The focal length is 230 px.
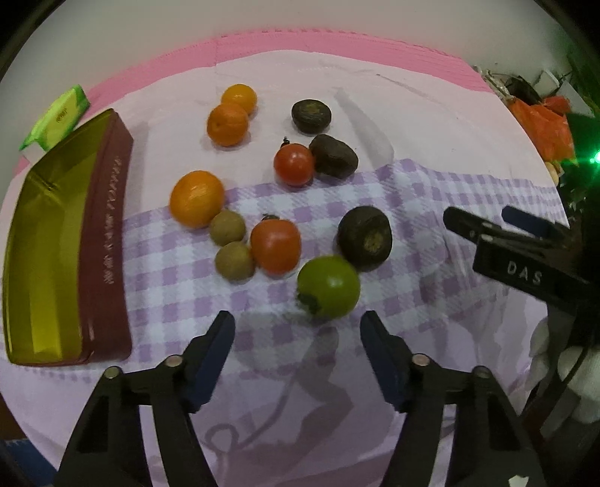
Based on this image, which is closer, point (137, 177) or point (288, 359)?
point (288, 359)

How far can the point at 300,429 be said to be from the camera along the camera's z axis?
119 mm

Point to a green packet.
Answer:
(56, 116)

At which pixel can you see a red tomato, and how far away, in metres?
(276, 245), 0.129 metres

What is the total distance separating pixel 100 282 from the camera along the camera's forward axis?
110 millimetres

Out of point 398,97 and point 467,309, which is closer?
point 467,309

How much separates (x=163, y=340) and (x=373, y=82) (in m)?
0.352

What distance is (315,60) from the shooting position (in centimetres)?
23.6

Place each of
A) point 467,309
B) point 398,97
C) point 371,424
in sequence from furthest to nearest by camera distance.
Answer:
1. point 398,97
2. point 467,309
3. point 371,424

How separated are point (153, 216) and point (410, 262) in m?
0.203

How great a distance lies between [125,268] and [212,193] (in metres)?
0.094

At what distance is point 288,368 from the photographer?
5.19 inches

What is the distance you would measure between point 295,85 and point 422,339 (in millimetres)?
284

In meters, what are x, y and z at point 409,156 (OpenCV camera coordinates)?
(0.108, -0.095, 0.191)

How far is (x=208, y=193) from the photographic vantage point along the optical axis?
13.4 centimetres

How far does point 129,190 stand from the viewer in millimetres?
164

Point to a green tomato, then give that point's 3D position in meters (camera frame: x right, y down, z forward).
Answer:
(329, 287), at (0.016, 0.017, 0.119)

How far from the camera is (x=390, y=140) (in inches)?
7.15

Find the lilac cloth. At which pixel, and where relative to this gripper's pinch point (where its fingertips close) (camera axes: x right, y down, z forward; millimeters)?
(409,193), offset (88, -83, 33)

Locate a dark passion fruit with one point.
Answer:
[365, 238]

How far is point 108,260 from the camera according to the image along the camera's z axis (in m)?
0.125

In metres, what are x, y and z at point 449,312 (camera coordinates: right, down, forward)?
(0.115, 0.044, 0.145)
